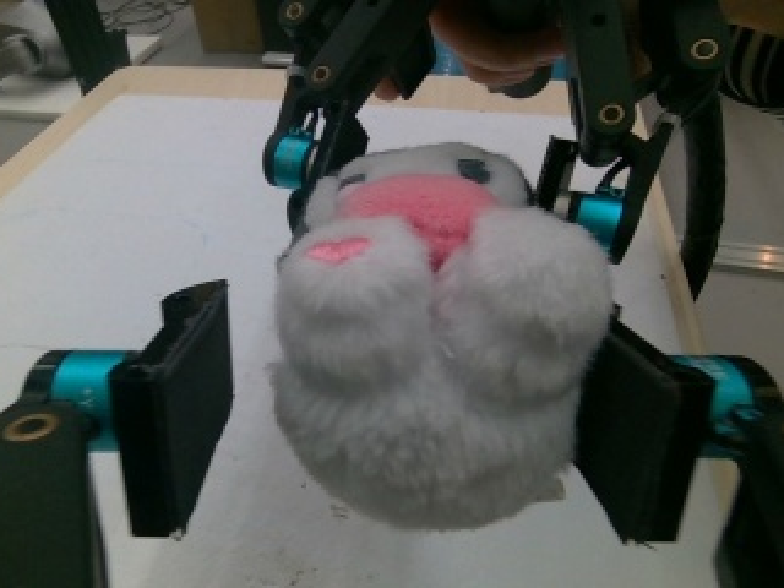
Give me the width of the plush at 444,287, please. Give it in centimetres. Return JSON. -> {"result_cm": 4.4}
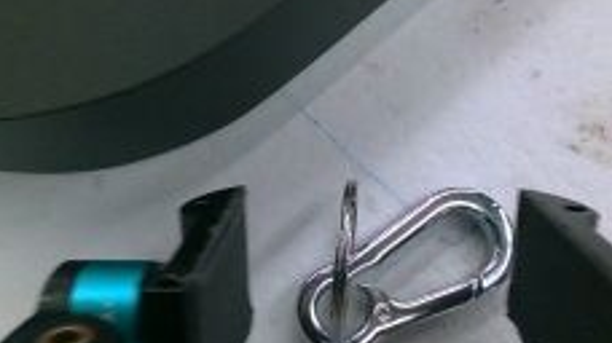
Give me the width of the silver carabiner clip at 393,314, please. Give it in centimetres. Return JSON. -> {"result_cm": 2.0}
